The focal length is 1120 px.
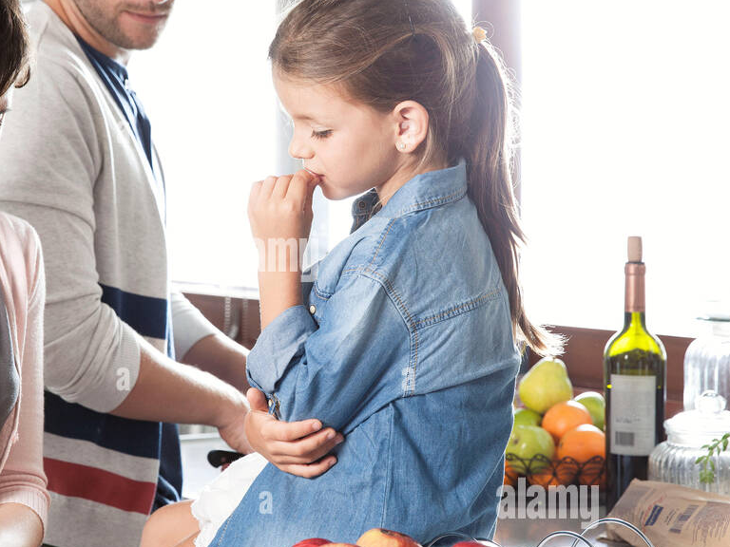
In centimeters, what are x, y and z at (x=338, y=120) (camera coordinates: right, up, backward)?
(-3, 16, -118)

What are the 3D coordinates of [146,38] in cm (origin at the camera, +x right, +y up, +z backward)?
(-33, 35, -168)

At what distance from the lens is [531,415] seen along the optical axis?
6.48 ft

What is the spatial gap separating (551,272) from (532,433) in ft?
2.39

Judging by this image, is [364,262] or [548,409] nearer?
[364,262]

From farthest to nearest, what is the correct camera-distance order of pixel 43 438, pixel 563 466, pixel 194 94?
pixel 194 94
pixel 563 466
pixel 43 438

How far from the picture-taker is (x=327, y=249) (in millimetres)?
3087

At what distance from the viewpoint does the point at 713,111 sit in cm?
225

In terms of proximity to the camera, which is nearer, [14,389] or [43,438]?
[14,389]

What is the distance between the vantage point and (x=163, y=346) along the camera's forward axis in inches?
67.0

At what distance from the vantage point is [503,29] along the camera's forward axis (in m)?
2.48

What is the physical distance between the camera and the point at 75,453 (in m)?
1.62

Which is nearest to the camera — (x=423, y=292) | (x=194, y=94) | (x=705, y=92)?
(x=423, y=292)

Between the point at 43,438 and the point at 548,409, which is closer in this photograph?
the point at 43,438

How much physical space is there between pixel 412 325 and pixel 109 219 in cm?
66

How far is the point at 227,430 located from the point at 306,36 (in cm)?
69

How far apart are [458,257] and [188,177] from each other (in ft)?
8.29

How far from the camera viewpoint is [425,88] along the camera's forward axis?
1193 millimetres

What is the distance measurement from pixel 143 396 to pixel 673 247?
123cm

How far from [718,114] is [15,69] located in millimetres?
1513

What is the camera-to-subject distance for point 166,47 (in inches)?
139

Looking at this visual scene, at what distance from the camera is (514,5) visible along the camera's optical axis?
2472mm

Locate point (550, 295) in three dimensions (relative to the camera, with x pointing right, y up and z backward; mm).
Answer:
(411, -50, -2541)
